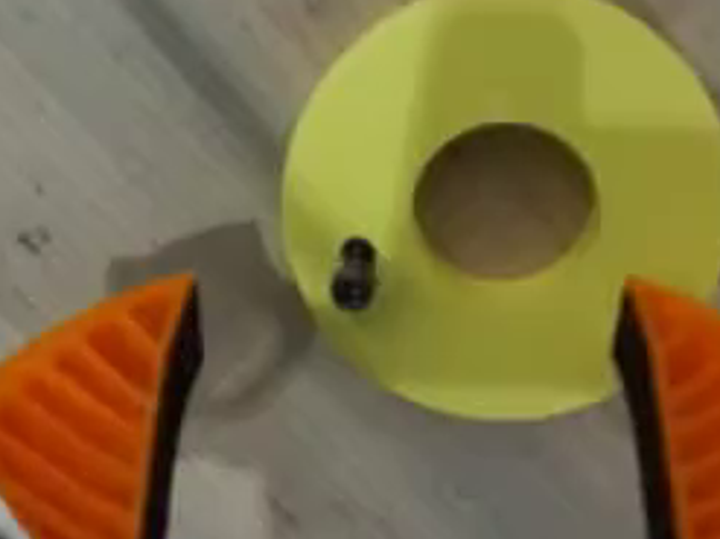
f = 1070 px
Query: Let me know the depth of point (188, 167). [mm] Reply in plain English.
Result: In this image, the depth of point (188, 167) is roughly 232 millimetres.
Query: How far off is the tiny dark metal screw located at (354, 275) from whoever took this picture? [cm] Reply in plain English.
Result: In this image, the depth of the tiny dark metal screw located at (354, 275) is roughly 20.6 centimetres.
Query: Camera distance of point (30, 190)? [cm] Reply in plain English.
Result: The range from the camera to point (30, 190) is 23.6 centimetres.
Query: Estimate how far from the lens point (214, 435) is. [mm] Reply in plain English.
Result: The camera sees point (214, 435) at a depth of 249 millimetres.
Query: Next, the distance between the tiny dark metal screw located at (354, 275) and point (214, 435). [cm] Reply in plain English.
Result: The distance of the tiny dark metal screw located at (354, 275) from point (214, 435) is about 6.6 centimetres.
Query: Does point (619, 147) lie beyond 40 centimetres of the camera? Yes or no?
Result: no
